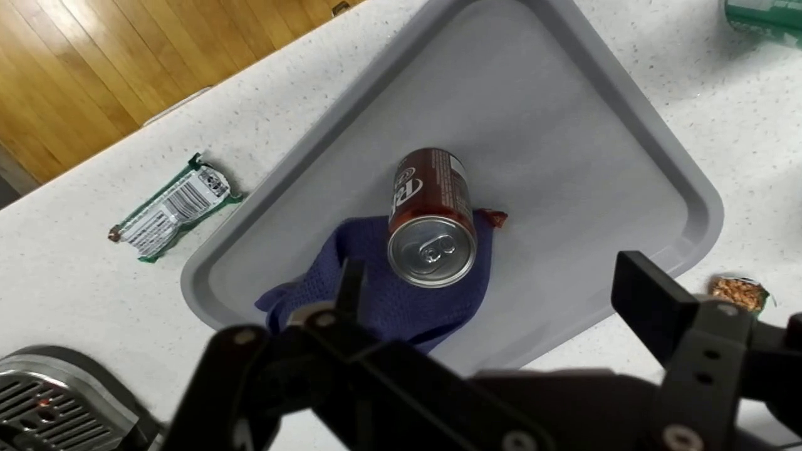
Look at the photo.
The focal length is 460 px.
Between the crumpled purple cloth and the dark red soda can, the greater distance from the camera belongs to the crumpled purple cloth.
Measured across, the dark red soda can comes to 2 inches.
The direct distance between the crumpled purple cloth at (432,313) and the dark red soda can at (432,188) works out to 5 inches.
